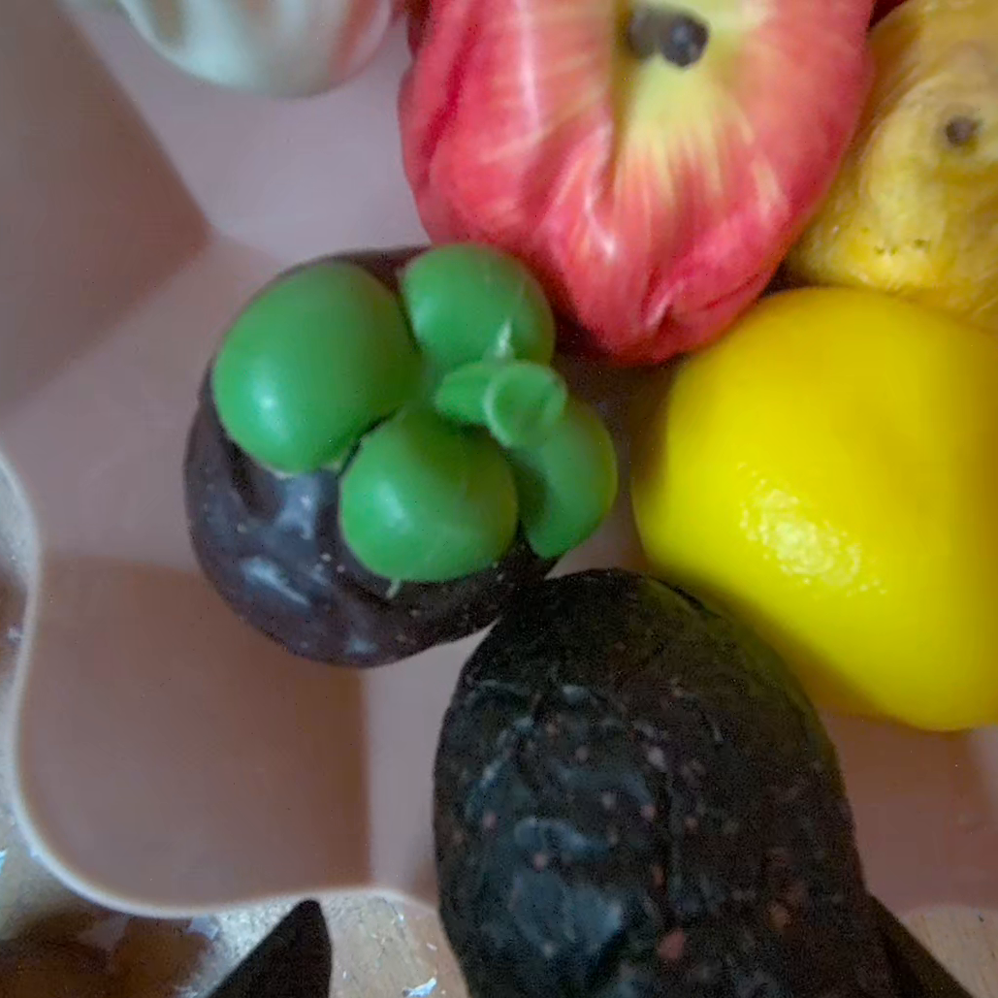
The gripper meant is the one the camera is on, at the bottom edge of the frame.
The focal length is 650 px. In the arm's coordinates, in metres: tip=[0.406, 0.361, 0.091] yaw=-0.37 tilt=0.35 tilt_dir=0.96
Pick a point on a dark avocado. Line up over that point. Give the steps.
Dark avocado: at (660, 919)
Where the gripper would land: (566, 737)
Offset right in the image ~ 0.004 m
Offset up in the image ~ 0.024 m (as if seen from straight overhead; perspective puts the point's pixel below the landing spot)
Image right, in the arm's axes = (cos(yaw), sin(yaw)) = (cos(-0.37), sin(-0.37)) = (0.932, -0.362)
Image up, in the arm's axes = (-sin(yaw), cos(yaw)) = (0.362, 0.932)
Move = offset right * image right + offset up * image up = 0.004 * (0.932, -0.362) + 0.024 * (0.362, 0.932) = (0.012, 0.021) m
New position = tip + move = (0.406, 0.361) + (0.012, 0.021) = (0.418, 0.382) m
Length of the move = sqrt(0.012**2 + 0.021**2) = 0.024 m
Lined up to begin with (within 0.02 m)? 0.024 >= 0.02, so no
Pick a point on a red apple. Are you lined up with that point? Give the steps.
Red apple: at (622, 135)
Where the gripper would land: (566, 737)
Offset right in the image ~ 0.003 m
Offset up in the image ~ 0.102 m
Image right, in the arm's axes = (cos(yaw), sin(yaw)) = (cos(-0.37), sin(-0.37)) = (0.932, -0.362)
Image up, in the arm's axes = (-sin(yaw), cos(yaw)) = (0.362, 0.932)
Move = offset right * image right + offset up * image up = 0.003 * (0.932, -0.362) + 0.102 * (0.362, 0.932) = (0.040, 0.094) m
New position = tip + move = (0.406, 0.361) + (0.040, 0.094) = (0.446, 0.455) m
Length of the move = sqrt(0.040**2 + 0.094**2) = 0.102 m
Lined up (within 0.02 m)? 0.102 >= 0.02, so no
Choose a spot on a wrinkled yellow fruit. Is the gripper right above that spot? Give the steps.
Wrinkled yellow fruit: at (971, 208)
Where the gripper would land: (566, 737)
Offset right in the image ~ 0.058 m
Offset up in the image ~ 0.100 m
Image right, in the arm's axes = (cos(yaw), sin(yaw)) = (cos(-0.37), sin(-0.37)) = (0.932, -0.362)
Image up, in the arm's axes = (-sin(yaw), cos(yaw)) = (0.362, 0.932)
Move = offset right * image right + offset up * image up = 0.058 * (0.932, -0.362) + 0.100 * (0.362, 0.932) = (0.090, 0.072) m
New position = tip + move = (0.406, 0.361) + (0.090, 0.072) = (0.496, 0.433) m
Length of the move = sqrt(0.090**2 + 0.072**2) = 0.115 m
Lined up (within 0.02 m)? 0.115 >= 0.02, so no
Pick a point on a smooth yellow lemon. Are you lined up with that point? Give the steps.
Smooth yellow lemon: at (874, 491)
Where the gripper would land: (566, 737)
Offset right in the image ~ 0.040 m
Offset up in the image ~ 0.060 m
Image right, in the arm's axes = (cos(yaw), sin(yaw)) = (cos(-0.37), sin(-0.37)) = (0.932, -0.362)
Image up, in the arm's axes = (-sin(yaw), cos(yaw)) = (0.362, 0.932)
Move = offset right * image right + offset up * image up = 0.040 * (0.932, -0.362) + 0.060 * (0.362, 0.932) = (0.059, 0.041) m
New position = tip + move = (0.406, 0.361) + (0.059, 0.041) = (0.465, 0.402) m
Length of the move = sqrt(0.059**2 + 0.041**2) = 0.072 m
Lined up (within 0.02 m)? 0.072 >= 0.02, so no
